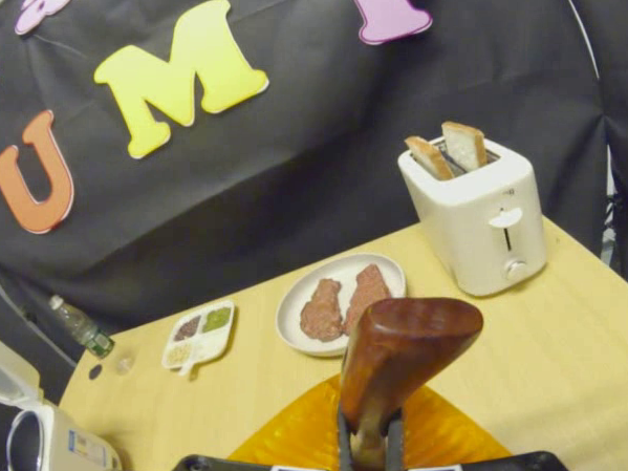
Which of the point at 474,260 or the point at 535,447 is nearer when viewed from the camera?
the point at 535,447

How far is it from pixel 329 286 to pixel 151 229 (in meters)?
0.477

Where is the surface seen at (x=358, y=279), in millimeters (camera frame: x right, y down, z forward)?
(67, 77, 518)

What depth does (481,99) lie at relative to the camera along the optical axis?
0.613 m

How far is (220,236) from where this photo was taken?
761mm

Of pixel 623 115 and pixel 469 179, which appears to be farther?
pixel 623 115

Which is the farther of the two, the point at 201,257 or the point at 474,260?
the point at 201,257

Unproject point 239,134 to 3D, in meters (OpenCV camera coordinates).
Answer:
(-0.161, -0.238, 0.675)

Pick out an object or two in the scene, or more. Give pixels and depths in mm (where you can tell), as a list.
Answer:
- wooden spoon (410, 347): 69 mm
- small bottle (83, 328): 543 mm
- rice cooker (53, 457)

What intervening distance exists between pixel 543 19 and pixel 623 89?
0.872 feet

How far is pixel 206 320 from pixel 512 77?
2.836 ft

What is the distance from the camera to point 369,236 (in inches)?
30.12

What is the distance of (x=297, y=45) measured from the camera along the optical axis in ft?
1.952

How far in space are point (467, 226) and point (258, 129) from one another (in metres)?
0.502

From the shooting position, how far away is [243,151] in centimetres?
68.9

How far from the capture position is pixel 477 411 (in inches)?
9.81

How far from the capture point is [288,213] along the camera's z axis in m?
0.742

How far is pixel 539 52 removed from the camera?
0.535 meters
